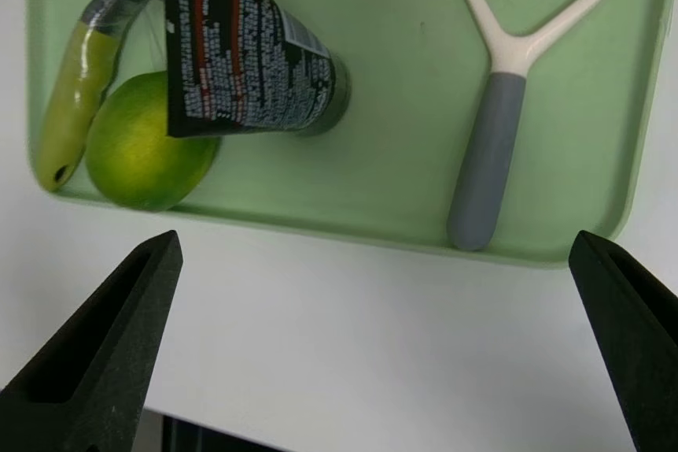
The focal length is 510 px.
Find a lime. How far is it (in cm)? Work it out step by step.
Pixel: (145, 165)
Endpoints: (107, 98), (183, 197)
Span in pixels = sqrt((183 - 107)^2 + (197 - 98)^2) = 125 px
Real span ≈ 6.5 cm
Depth = focal length * real span / span in pixels = 510 * 6.5 / 125 = 26.5 cm
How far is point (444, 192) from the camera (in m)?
0.27
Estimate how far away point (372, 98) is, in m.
0.28
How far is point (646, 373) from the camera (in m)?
0.09
